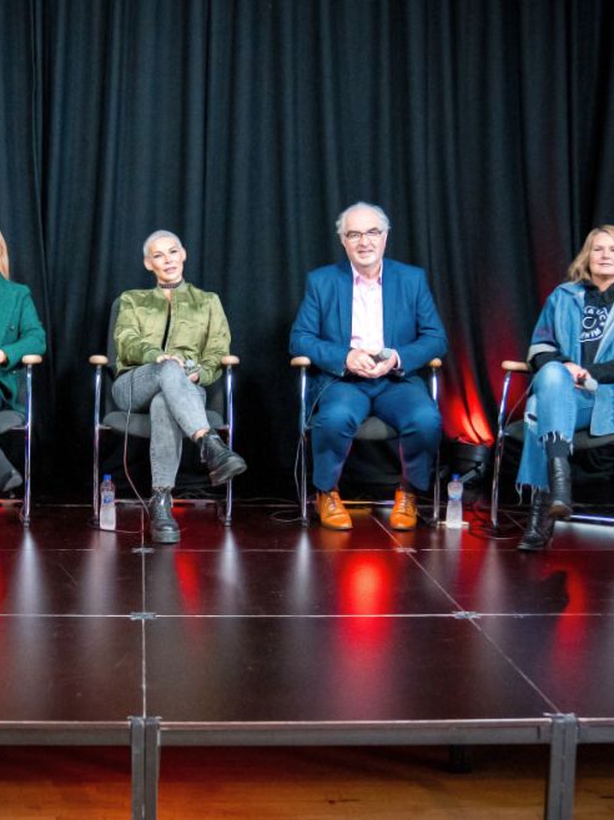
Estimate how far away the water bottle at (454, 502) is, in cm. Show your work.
Endpoints: (459, 479), (454, 529)
Physical span ≈ 19.3 cm
Apparent span = √((459 - 454)² + (529 - 479)²) = 50 px
Focal length ≈ 1170 px
Distance = focal length × physical span / apparent span = 1170 × 19.3 / 50 = 451.6 cm
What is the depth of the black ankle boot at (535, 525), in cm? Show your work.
Endpoints: (548, 490), (532, 552)
Physical span ≈ 22.4 cm
Apparent span = √((548 - 532)² + (552 - 490)²) = 64 px
Distance = focal length × physical span / apparent span = 1170 × 22.4 / 64 = 409.5 cm
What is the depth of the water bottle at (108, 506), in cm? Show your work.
Endpoints: (107, 474), (107, 531)
Physical span ≈ 21.6 cm
Apparent span = 531 - 474 = 57 px
Distance = focal length × physical span / apparent span = 1170 × 21.6 / 57 = 443.4 cm
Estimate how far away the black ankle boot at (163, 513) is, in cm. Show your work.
Endpoints: (165, 490), (165, 544)
Physical span ≈ 19.9 cm
Apparent span = 544 - 490 = 54 px
Distance = focal length × physical span / apparent span = 1170 × 19.9 / 54 = 431.2 cm
